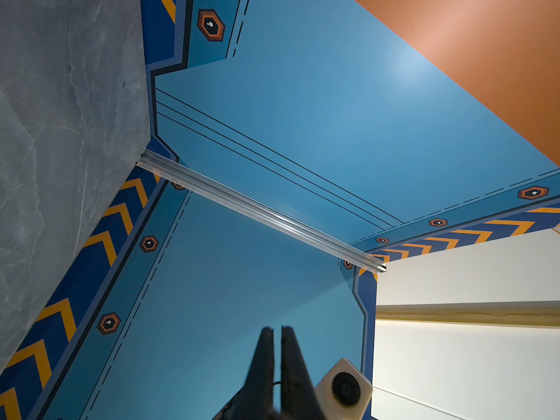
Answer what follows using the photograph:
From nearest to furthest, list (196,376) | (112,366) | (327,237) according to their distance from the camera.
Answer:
(112,366), (196,376), (327,237)

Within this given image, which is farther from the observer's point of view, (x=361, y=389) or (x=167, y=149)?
(x=167, y=149)

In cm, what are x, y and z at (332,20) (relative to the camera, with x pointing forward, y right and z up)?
(32.5, 7.3, 24.7)

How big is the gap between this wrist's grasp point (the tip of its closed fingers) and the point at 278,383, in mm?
201

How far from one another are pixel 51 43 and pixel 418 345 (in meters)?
2.218

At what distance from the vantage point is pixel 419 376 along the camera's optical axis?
1664 millimetres

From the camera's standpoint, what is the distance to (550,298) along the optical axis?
1205mm

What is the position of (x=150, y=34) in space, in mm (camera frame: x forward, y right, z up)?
(403, -226, 287)

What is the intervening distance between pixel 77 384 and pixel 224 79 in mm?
686

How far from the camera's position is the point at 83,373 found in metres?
0.526

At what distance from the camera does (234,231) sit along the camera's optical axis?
780 millimetres

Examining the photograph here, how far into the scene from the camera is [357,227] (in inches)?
30.88

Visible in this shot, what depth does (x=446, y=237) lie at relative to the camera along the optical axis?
704 mm

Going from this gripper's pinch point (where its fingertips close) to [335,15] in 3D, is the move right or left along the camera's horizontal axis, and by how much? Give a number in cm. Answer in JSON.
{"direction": "right", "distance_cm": 7.8}

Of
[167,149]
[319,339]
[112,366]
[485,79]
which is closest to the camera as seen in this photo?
[485,79]

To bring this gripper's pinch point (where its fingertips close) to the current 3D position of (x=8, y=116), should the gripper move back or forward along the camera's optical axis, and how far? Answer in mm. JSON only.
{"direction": "forward", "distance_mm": 137}

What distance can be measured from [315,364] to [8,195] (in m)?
0.799

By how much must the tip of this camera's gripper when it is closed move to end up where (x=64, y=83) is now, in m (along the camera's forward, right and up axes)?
(0.186, -0.261, 0.194)

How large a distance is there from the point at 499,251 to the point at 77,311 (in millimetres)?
2000

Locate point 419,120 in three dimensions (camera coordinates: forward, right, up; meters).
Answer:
(0.419, 0.248, 0.149)

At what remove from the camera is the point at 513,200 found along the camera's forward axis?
518 millimetres

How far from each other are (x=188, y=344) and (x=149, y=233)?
1.000 feet

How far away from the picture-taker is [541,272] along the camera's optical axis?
125.6 centimetres

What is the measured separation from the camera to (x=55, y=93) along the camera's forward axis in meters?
0.275

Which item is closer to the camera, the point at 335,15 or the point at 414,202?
the point at 335,15

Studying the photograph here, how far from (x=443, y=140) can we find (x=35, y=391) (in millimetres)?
943

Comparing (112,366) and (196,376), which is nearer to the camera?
(112,366)
